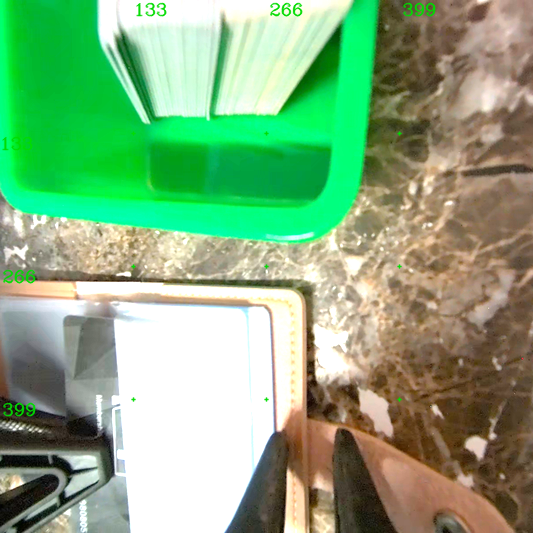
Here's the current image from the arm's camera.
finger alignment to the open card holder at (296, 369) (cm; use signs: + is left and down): (+0, -2)
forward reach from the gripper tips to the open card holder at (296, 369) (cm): 1
